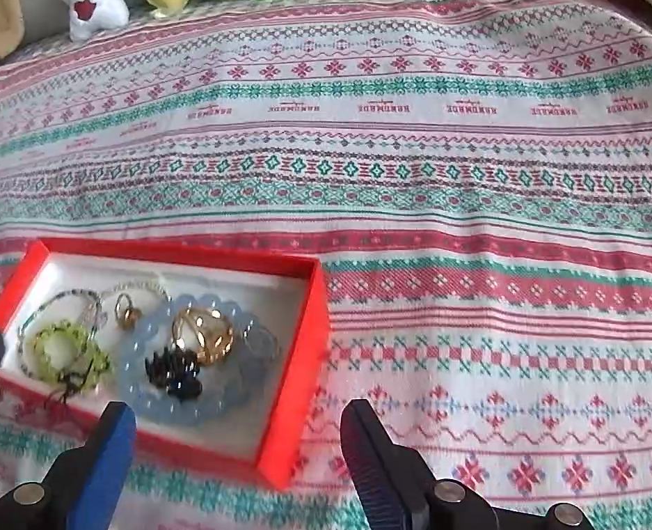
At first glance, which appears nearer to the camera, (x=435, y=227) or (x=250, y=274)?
(x=250, y=274)

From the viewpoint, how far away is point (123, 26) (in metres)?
0.520

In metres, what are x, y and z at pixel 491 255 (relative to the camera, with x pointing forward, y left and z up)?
(0.232, -0.095, 0.006)

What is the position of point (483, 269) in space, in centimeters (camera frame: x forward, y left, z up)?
(22.7, -8.8, -0.1)

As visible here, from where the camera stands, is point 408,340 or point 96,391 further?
point 408,340

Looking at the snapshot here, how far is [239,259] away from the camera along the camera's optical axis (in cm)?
19.7

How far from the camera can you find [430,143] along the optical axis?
304 millimetres

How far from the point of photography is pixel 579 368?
7.59 inches

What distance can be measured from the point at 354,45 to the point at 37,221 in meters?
0.313

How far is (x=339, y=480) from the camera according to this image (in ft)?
0.572

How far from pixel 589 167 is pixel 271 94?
0.261 m

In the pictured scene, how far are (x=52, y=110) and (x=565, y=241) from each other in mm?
500

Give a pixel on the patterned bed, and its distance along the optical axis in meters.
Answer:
(516, 200), 0.263 meters

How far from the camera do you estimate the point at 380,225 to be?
25.2 centimetres

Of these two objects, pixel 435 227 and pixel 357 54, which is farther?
pixel 357 54

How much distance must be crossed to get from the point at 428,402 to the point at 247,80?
0.298 metres

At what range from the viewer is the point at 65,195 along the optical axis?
30.5 cm

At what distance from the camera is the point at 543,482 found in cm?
16.3

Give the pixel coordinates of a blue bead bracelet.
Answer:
(140, 368)
